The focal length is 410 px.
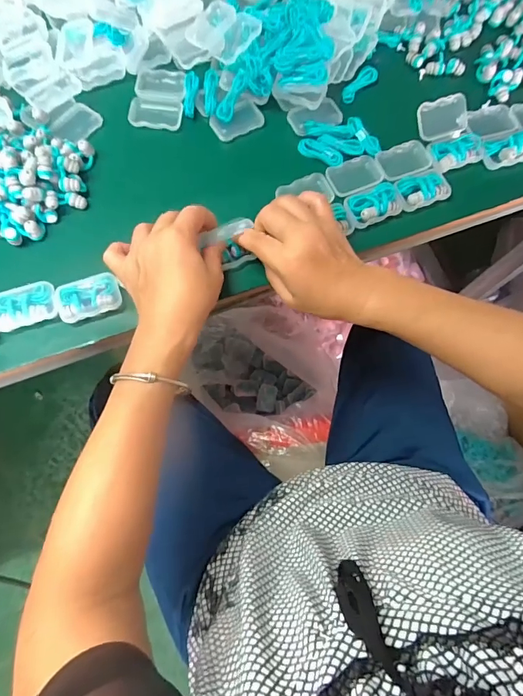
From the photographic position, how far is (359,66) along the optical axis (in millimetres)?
472

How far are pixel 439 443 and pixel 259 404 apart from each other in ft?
1.311

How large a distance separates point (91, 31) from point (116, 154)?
124 mm

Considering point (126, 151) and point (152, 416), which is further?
point (126, 151)

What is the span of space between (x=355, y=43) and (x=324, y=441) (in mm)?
486

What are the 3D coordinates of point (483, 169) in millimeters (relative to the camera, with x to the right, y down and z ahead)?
(240, -193, 443)

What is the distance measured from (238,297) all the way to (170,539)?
27.2 cm

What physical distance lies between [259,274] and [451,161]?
0.241 meters

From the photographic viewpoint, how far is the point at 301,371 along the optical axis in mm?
760

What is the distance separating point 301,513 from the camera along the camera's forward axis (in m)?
0.388

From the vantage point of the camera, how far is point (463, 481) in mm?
493

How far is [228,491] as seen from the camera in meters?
0.475

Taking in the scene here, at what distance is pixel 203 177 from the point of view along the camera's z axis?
0.490m

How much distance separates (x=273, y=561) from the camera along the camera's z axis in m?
0.343

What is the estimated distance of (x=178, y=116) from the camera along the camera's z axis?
1.475 feet

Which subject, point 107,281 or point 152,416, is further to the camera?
point 107,281

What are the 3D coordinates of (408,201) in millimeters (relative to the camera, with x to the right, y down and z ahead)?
(151, -151, 421)

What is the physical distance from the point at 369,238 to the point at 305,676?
0.368 m

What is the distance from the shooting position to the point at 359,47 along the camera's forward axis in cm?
46.1

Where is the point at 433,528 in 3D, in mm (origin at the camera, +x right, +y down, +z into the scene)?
(133, 140, 318)

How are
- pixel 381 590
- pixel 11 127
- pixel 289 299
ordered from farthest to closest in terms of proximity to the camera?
1. pixel 11 127
2. pixel 289 299
3. pixel 381 590

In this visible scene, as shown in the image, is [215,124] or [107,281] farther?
[215,124]

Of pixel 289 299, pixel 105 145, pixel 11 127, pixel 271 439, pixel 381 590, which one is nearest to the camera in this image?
pixel 381 590
